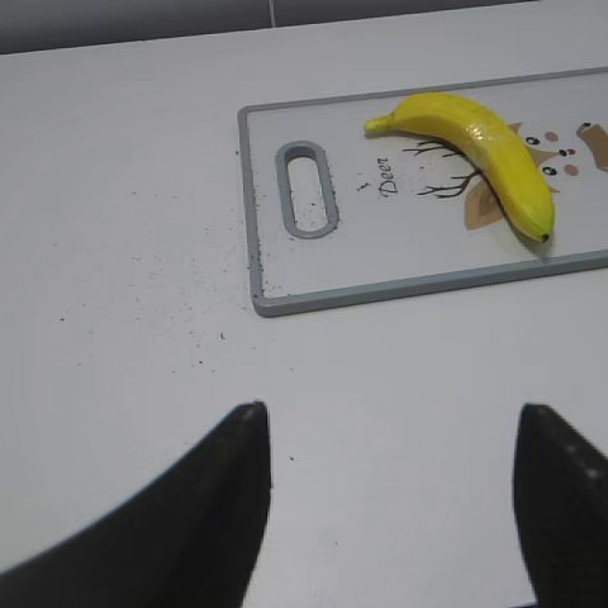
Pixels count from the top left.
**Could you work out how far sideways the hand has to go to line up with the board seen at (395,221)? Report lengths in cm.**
right 0.7

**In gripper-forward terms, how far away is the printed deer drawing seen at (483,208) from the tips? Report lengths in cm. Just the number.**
35.2

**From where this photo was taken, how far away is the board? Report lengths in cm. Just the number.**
45.8

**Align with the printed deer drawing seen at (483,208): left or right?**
right

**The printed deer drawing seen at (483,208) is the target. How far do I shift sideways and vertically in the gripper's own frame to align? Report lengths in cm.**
right 7.2 / down 3.5

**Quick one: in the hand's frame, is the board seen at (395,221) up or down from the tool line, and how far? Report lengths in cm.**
down 4.3

